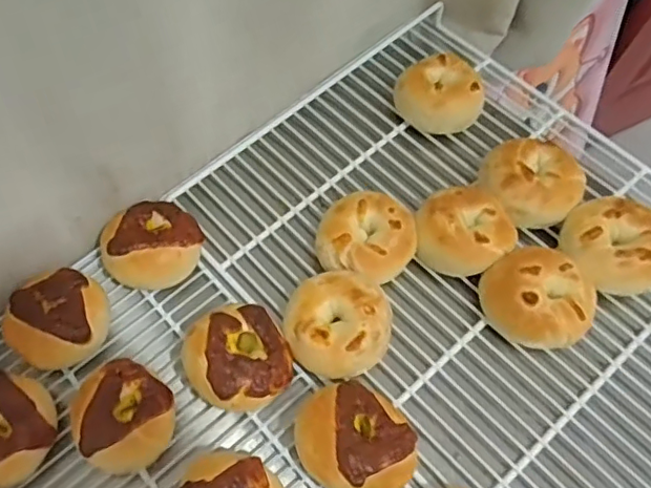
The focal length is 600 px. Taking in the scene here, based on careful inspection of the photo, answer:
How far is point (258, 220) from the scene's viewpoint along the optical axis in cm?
70.5

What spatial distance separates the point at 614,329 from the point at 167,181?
512 mm

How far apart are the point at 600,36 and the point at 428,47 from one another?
0.529 metres

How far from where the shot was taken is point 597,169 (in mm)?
785

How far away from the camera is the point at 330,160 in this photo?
748 mm

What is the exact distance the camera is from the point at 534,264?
2.155 feet

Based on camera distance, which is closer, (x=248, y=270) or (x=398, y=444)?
(x=398, y=444)

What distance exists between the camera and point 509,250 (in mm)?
676

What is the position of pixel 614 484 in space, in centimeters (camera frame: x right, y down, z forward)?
(27.2, 23.2, 61.0)

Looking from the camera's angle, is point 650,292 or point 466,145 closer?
point 650,292

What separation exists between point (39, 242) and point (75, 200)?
0.060 meters

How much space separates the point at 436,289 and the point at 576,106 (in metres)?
0.788

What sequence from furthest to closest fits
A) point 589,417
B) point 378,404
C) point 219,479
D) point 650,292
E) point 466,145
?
point 466,145
point 650,292
point 589,417
point 378,404
point 219,479

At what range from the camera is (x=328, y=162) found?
2.446ft

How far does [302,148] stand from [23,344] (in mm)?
400

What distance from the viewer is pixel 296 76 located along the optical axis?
2.529 ft

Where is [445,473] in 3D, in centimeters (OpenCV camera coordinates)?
(11.4, 22.5, 59.6)

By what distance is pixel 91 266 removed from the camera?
0.654 metres

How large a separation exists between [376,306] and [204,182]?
0.260m

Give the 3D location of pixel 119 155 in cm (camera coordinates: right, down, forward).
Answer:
(-20.2, -8.6, 56.4)

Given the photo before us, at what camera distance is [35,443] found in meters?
0.520

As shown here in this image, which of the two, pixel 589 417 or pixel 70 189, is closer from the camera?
pixel 70 189

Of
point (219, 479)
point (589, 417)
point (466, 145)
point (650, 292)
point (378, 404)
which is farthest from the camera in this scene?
point (466, 145)
